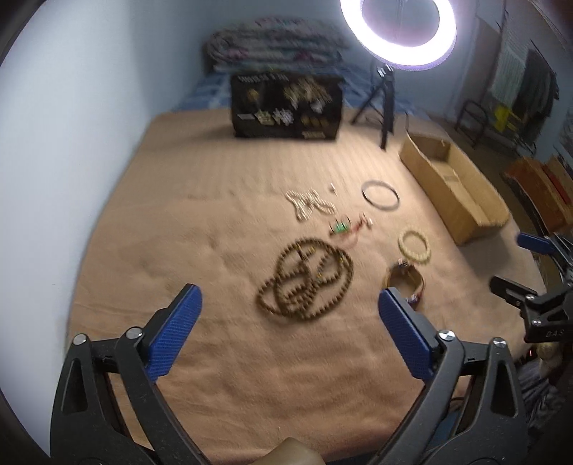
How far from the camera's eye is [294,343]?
0.213 m

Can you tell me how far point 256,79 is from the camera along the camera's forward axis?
0.364m

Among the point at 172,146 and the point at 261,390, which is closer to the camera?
the point at 261,390

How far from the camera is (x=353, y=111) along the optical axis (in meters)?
0.591

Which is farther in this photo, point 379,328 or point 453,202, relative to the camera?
point 453,202

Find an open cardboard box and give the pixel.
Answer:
[455,193]

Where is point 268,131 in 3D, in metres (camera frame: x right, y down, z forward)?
(-0.041, -0.201, 0.438)

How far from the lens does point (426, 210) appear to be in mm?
341

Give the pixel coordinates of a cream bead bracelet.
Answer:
(414,247)

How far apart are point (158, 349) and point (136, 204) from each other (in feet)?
1.116

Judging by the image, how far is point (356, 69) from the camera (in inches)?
45.64

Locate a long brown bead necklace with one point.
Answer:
(304,283)

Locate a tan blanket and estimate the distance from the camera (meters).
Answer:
[222,358], 0.196 meters

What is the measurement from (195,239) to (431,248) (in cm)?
35.2

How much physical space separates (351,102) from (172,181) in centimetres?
64.3

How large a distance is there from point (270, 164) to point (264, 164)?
0.037ft

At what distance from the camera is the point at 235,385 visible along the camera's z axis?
0.589ft

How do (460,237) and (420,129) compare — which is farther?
(420,129)

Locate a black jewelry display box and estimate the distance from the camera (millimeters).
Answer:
(287,106), 404 millimeters

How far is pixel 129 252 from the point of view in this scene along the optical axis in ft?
0.856

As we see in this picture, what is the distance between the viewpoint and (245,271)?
26.2 centimetres

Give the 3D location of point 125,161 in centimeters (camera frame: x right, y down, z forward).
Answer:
(-37.1, -14.9, 39.0)

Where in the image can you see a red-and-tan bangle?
(408,278)
